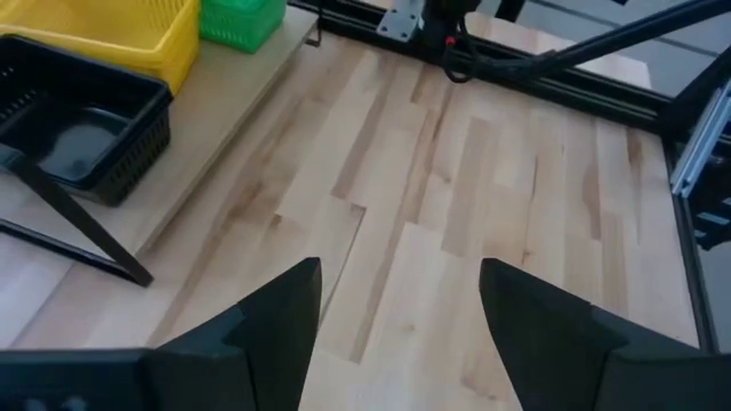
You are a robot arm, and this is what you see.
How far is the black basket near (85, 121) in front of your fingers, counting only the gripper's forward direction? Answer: Around 26.9 centimetres forward.
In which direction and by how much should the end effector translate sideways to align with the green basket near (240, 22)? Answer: Should be 15.8 centimetres to the left.
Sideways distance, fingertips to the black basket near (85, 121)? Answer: 28.9 centimetres to the left, roughly.
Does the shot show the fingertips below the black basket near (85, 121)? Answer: Yes.
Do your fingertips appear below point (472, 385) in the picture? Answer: No.
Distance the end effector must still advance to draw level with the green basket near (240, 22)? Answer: Something like 37.2 centimetres.
